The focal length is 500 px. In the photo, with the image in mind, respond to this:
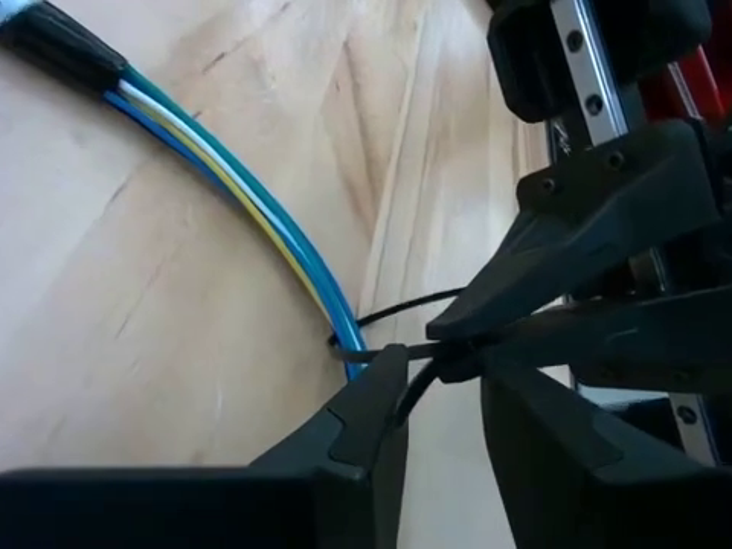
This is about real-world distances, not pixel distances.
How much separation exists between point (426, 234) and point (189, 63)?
0.14 metres

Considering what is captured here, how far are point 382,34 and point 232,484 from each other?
0.31 meters

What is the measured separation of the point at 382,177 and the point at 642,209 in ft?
0.47

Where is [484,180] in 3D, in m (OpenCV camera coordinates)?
(0.083, -0.066, 0.341)

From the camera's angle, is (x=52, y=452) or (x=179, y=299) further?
(x=179, y=299)

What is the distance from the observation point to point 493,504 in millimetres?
226

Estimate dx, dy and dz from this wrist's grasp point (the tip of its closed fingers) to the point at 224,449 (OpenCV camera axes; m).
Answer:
(-0.057, 0.029, 0.033)

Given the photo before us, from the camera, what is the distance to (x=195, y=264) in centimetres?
15.3

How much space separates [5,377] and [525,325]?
0.399 ft

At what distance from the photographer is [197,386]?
141 millimetres

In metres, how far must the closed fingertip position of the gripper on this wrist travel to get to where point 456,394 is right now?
0.13

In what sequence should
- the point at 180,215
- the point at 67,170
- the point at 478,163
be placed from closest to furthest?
1. the point at 67,170
2. the point at 180,215
3. the point at 478,163

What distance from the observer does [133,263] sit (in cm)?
14.0

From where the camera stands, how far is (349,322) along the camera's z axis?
0.579 ft

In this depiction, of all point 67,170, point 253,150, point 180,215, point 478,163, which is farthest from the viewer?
point 478,163

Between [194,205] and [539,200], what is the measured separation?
0.11m

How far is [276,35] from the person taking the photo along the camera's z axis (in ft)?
0.72

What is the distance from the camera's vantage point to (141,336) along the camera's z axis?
134 mm

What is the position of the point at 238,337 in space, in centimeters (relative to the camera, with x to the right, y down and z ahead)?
(-3.9, 2.0, 15.6)

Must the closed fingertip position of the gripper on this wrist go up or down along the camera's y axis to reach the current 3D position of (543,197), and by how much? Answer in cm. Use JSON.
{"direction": "up", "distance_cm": 4.4}

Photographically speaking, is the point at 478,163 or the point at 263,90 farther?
the point at 478,163

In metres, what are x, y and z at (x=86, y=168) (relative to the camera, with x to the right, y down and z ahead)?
(-0.075, -0.029, 0.138)

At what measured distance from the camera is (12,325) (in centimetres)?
11.5

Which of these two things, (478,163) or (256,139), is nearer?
(256,139)

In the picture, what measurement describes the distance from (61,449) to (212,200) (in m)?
0.08

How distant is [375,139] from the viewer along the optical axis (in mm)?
252

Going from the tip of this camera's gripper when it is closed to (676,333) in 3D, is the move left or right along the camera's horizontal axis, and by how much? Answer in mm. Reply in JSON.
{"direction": "right", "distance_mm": 66}
